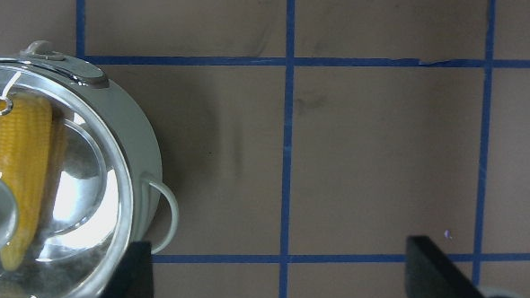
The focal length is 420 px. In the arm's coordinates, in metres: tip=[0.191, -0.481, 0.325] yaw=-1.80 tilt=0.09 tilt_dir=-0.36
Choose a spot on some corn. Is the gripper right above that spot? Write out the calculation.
Corn: at (22, 133)
Spot straight below the gripper: (253, 141)
Offset right in the picture: about -0.221 m
Offset up in the picture: about 0.022 m
Picture right, in the arm's axes = (cos(yaw), sin(yaw)) = (cos(-1.80), sin(-1.80)) = (-0.227, -0.974)
Picture up, in the arm's axes = (-sin(yaw), cos(yaw)) = (0.974, -0.227)
Move = offset right * picture right + offset up * picture up = -0.221 * (-0.227, -0.974) + 0.022 * (0.974, -0.227) = (0.072, 0.210) m
Goal = tip + move = (0.191, -0.481) + (0.072, 0.210) = (0.263, -0.271) m
Length of the move = sqrt(0.072^2 + 0.210^2) = 0.222 m
Lined up (within 0.02 m)? 0.222 >= 0.02, so no
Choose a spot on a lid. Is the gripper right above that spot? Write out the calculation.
Lid: at (43, 182)
Spot straight below the gripper: (253, 141)
Offset right in the picture: about -0.210 m
Offset up in the picture: about -0.028 m
Picture right, in the arm's axes = (cos(yaw), sin(yaw)) = (cos(-1.80), sin(-1.80)) = (-0.227, -0.974)
Picture up, in the arm's axes = (-sin(yaw), cos(yaw)) = (0.974, -0.227)
Move = offset right * picture right + offset up * picture up = -0.210 * (-0.227, -0.974) + (-0.028) * (0.974, -0.227) = (0.020, 0.211) m
Goal = tip + move = (0.191, -0.481) + (0.020, 0.211) = (0.211, -0.270) m
Length of the move = sqrt(0.020^2 + 0.211^2) = 0.212 m
Lined up (within 0.02 m)? 0.212 >= 0.02, so no
